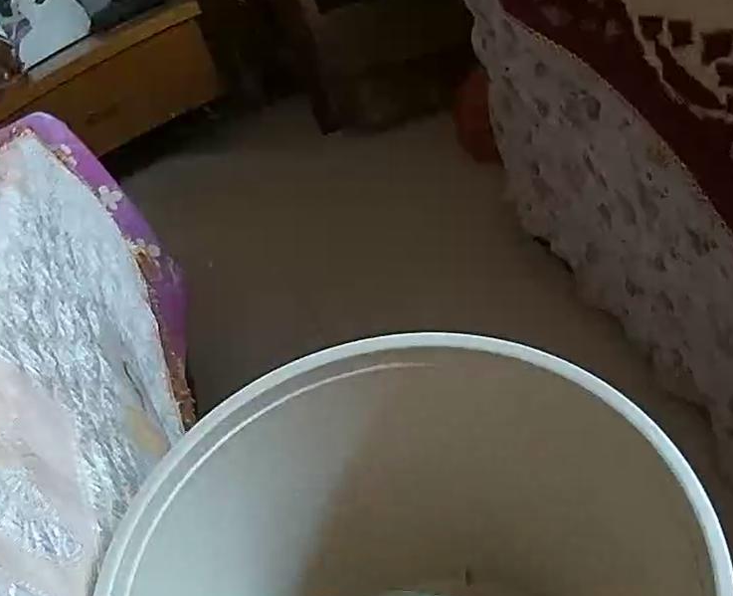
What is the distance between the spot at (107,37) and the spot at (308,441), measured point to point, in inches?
My estimate is 52.7in.
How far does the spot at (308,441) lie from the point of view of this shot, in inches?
It's 12.2in away.
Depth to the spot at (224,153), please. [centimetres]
Approximately 147.2cm.
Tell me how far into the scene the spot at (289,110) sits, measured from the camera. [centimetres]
156.6cm or so.
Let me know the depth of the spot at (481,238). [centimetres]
The camera is 95.4cm from the spot at (481,238).
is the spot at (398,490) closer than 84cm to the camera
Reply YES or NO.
YES.
